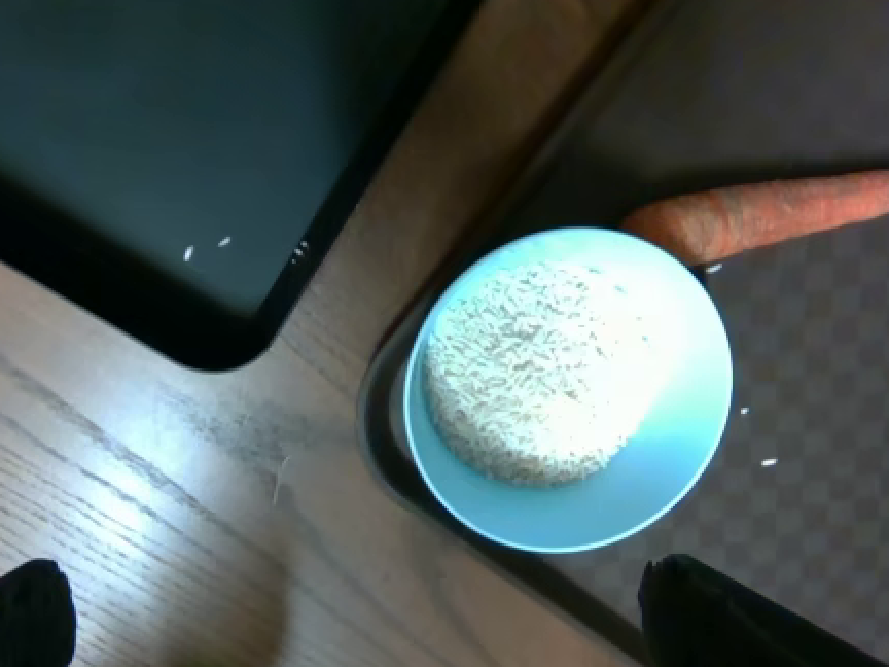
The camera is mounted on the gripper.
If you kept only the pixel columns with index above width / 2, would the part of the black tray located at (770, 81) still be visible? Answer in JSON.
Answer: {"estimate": "yes"}
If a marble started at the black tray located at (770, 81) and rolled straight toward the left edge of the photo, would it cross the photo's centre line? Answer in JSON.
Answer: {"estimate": "yes"}
